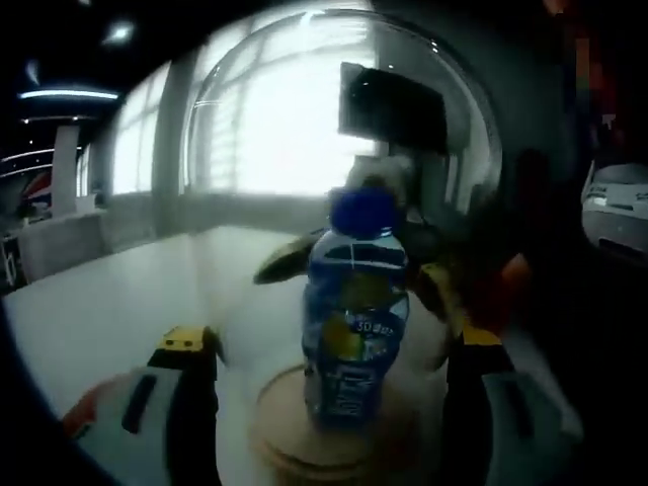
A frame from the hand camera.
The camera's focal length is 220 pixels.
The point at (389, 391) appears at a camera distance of 19.5 cm.
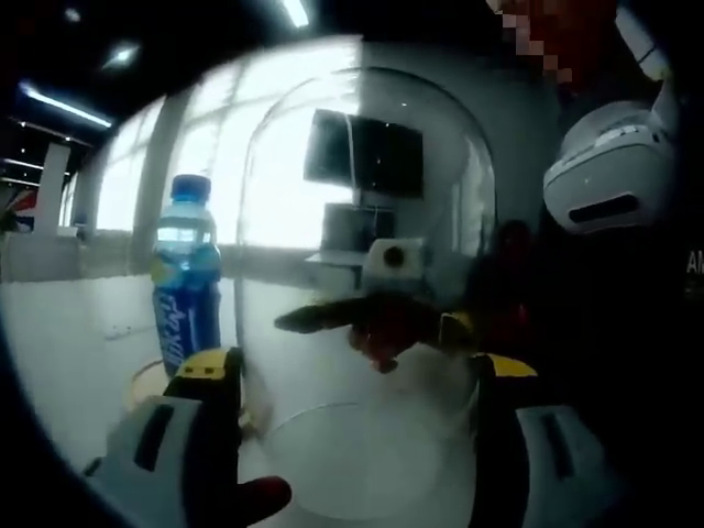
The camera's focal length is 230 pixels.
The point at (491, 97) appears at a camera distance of 112.4 cm.
